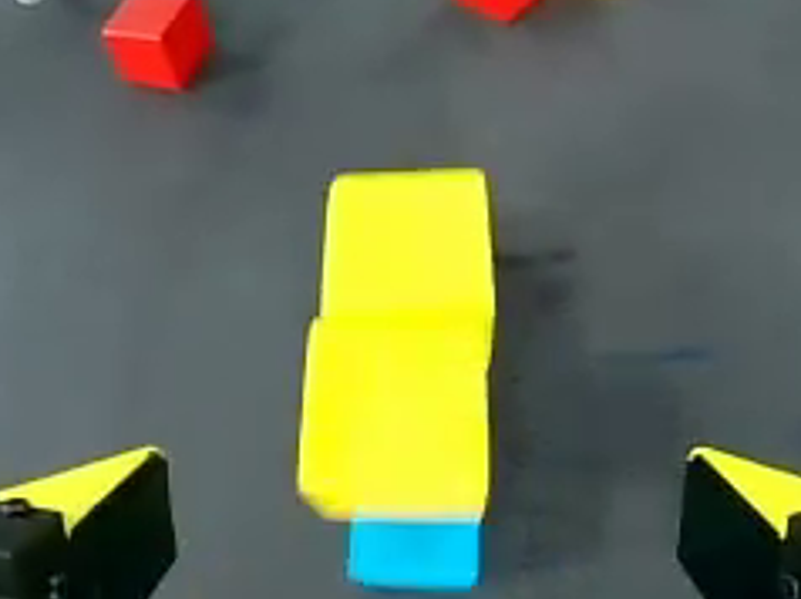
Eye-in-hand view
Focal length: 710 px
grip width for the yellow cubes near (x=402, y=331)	31 millimeters.
